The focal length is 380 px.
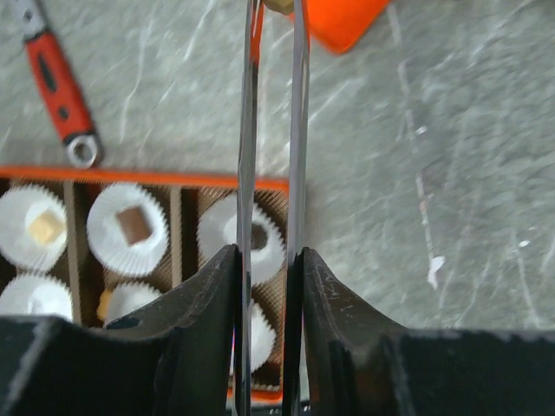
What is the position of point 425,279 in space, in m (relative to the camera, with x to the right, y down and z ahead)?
(0.144, 0.069, 0.358)

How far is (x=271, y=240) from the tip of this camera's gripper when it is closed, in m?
0.208

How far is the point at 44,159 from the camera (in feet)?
1.302

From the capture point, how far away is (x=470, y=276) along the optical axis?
0.351m

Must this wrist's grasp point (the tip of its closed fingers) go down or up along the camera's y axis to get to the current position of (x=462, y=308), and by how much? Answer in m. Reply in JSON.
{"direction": "down", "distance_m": 0.079}

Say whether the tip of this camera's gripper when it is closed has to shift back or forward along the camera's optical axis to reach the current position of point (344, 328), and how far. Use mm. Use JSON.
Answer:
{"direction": "back", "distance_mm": 77}

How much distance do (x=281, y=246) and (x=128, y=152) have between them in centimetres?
18.2

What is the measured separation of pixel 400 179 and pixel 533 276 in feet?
0.510

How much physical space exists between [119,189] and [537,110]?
0.387m

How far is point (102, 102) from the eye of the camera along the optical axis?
0.377 metres

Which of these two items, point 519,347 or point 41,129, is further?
point 41,129

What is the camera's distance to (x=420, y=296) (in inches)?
14.24

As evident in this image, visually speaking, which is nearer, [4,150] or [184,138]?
[184,138]

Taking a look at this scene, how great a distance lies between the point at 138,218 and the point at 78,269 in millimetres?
74

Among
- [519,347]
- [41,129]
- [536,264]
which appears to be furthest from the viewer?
[41,129]

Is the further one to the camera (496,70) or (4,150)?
(4,150)

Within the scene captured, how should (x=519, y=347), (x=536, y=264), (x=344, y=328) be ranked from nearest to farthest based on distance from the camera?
(x=519, y=347) → (x=344, y=328) → (x=536, y=264)

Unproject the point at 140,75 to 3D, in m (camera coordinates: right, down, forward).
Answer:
(-0.133, -0.129, 0.367)

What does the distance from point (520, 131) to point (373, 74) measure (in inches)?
5.51

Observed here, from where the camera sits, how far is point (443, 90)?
0.328 metres

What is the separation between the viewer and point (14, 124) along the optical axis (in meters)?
0.395

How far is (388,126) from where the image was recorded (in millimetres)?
340

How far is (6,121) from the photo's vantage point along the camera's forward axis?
15.60 inches

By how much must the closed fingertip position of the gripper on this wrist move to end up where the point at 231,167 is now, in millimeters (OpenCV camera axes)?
(-42, -58, 219)

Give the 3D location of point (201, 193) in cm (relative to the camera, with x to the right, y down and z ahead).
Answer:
(-7.1, -1.3, 35.5)

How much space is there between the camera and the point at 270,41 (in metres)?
0.344

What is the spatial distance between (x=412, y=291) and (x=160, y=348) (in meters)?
0.347
